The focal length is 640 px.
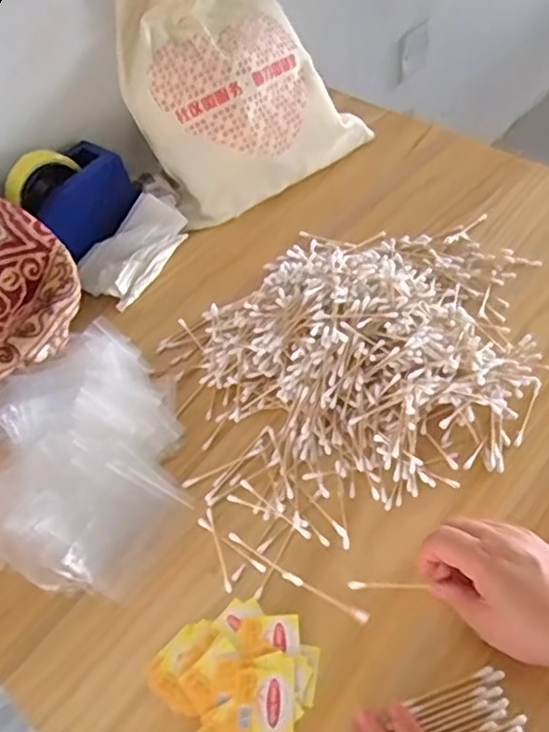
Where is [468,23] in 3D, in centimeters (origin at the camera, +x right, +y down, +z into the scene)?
(43.1, -76.0, 137.1)

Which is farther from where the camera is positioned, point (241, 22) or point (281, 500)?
point (241, 22)

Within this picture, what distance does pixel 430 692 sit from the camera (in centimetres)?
44.8

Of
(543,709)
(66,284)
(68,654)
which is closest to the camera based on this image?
(543,709)

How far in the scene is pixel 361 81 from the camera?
1.641 m

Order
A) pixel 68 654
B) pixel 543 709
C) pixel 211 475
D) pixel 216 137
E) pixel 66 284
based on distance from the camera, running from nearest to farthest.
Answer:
pixel 543 709
pixel 68 654
pixel 211 475
pixel 66 284
pixel 216 137

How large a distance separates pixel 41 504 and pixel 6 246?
0.864 ft

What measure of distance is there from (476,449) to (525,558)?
13.8 centimetres

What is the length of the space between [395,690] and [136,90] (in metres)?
0.652

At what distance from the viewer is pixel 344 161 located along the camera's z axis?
81.1cm

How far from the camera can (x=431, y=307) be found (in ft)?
1.932

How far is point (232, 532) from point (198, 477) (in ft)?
0.205

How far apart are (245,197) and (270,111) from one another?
105 mm

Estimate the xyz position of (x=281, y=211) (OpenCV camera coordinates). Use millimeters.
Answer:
(8, -189, 771)

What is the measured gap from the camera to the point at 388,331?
58.0 cm

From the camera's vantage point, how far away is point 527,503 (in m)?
0.525

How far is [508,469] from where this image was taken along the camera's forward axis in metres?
0.539

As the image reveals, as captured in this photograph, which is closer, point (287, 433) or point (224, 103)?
point (287, 433)

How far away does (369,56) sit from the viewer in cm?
157.1

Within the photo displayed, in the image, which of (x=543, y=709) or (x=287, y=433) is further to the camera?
(x=287, y=433)

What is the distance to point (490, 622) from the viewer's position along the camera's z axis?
1.409ft

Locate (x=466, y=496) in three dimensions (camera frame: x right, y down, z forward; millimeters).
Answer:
(160, 108, 528)

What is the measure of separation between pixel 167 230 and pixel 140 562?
0.386m
